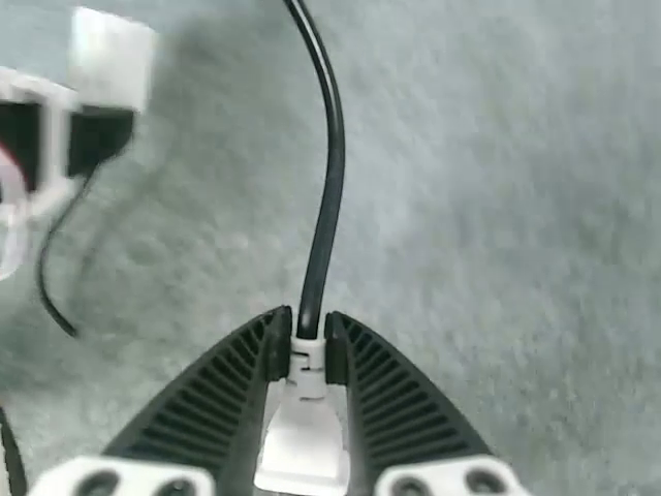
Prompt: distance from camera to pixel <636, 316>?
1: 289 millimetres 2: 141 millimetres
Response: 1

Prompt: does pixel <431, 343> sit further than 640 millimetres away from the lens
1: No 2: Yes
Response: 1

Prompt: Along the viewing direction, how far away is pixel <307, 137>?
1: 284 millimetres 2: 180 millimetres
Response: 1

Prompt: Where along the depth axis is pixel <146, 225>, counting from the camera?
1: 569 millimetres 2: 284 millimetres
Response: 2

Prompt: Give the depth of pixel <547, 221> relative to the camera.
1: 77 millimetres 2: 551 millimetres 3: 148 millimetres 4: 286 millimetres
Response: 4

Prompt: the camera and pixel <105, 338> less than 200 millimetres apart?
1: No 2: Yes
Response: 1

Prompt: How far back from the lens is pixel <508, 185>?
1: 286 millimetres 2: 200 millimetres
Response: 1

